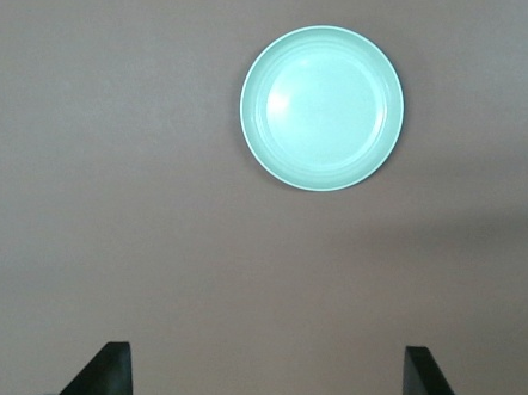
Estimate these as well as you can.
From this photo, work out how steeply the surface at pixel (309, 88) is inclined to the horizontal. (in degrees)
0
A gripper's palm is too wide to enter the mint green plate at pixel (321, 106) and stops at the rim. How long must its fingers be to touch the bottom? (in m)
0.020
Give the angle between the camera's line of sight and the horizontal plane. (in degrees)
80
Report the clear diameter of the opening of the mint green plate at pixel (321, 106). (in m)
0.188
